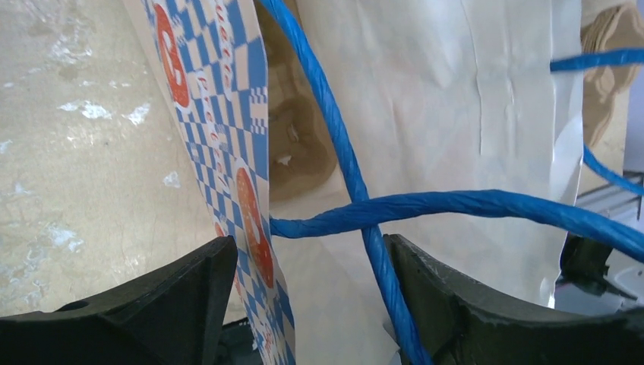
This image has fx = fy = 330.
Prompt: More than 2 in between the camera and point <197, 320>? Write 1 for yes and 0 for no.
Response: 1

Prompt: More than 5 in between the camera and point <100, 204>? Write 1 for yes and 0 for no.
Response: 1

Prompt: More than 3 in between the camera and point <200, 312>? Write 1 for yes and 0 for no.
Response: 1

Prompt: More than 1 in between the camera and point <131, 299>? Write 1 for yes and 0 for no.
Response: 1

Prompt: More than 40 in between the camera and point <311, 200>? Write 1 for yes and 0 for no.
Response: 0

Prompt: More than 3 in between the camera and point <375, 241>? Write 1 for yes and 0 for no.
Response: 1

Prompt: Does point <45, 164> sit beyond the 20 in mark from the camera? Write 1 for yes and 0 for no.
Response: 0

